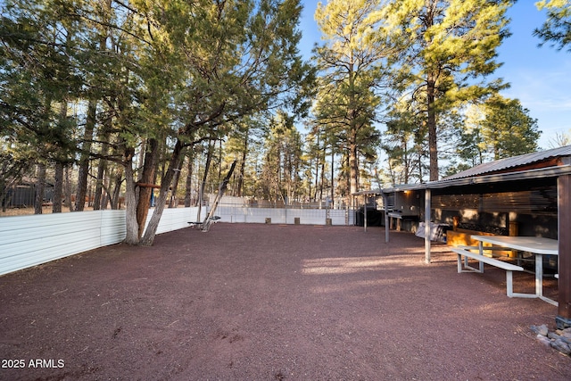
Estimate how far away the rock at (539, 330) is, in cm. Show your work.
Endpoints: (529, 327), (548, 331)
Actual size ≈ 20.9 cm
Size in pixels = sqrt((548 - 529)^2 + (331 - 327)^2) = 19 px
Focal length ≈ 230 px
Depth = focal length * actual size / size in pixels = 230 * 20.9 / 19 = 253.0 cm
